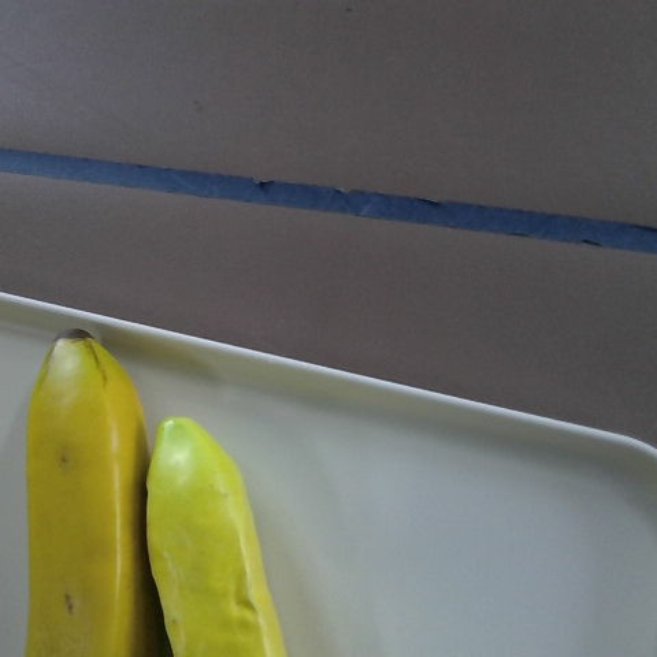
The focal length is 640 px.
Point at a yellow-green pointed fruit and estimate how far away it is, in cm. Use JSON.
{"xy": [204, 550], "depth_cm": 17.5}
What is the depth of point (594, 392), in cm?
20.7
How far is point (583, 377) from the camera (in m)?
0.209
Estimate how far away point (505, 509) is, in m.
0.199
